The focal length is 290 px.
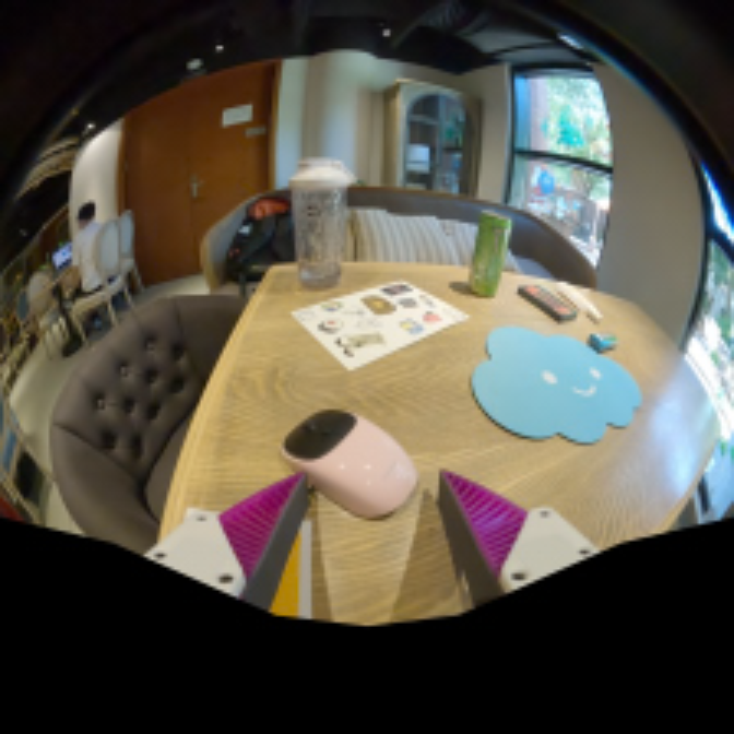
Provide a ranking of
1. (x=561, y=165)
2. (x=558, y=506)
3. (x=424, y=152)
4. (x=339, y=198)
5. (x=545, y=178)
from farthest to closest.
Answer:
(x=424, y=152), (x=545, y=178), (x=561, y=165), (x=339, y=198), (x=558, y=506)

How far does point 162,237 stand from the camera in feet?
7.61

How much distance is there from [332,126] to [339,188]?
259.1 centimetres

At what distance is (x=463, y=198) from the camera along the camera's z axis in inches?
53.01

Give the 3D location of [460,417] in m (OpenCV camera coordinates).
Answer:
(0.087, 0.048, 0.255)

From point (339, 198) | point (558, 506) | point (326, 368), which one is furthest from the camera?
point (339, 198)

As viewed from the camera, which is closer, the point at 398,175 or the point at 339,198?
the point at 339,198

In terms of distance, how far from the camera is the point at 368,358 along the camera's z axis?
1.050 feet

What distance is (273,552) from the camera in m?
0.09

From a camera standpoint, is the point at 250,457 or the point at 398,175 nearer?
the point at 250,457

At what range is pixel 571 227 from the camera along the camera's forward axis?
4.860ft

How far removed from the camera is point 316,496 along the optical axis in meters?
0.19

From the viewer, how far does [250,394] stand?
27.0 centimetres

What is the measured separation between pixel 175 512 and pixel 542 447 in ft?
1.06

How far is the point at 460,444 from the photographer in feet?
0.76

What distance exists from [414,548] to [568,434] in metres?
0.20

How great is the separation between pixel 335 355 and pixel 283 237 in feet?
3.38

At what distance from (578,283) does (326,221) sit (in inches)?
54.27

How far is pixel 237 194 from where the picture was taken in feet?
7.65

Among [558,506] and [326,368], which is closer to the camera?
[558,506]

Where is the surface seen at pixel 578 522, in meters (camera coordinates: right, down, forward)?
(0.176, 0.131, 0.159)

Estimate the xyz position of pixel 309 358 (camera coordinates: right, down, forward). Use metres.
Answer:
(-0.065, -0.008, 0.317)

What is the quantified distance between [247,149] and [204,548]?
319.8cm
